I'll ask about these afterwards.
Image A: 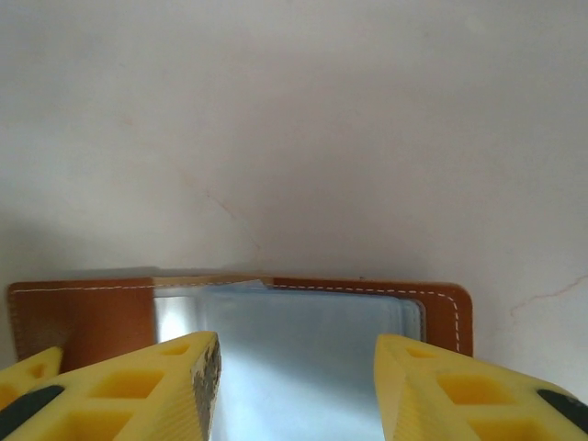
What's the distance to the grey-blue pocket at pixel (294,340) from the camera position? About 12.0 cm from the camera.
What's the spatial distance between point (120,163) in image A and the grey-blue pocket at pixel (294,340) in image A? ~8.5 cm
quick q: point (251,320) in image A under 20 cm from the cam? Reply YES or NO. YES.
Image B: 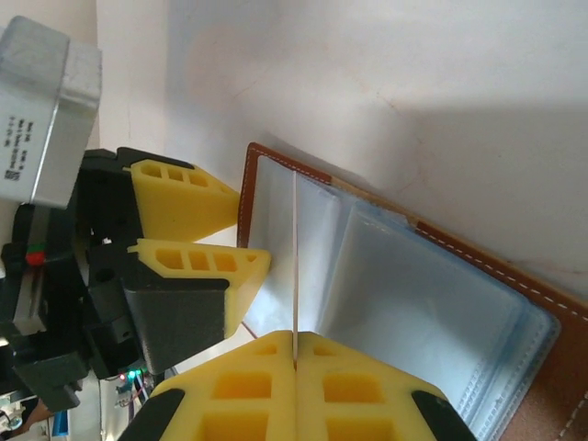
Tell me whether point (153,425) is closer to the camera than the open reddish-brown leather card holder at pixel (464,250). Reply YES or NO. YES.
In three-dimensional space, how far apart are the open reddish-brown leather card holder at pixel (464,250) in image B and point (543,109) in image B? Around 4.1 cm.
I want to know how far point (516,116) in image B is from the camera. It's roughly 9.2 cm from the lens.
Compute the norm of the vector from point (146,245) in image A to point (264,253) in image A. Roughly 4.3 cm in a straight line.
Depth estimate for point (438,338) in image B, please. Depth: 11.0 cm.
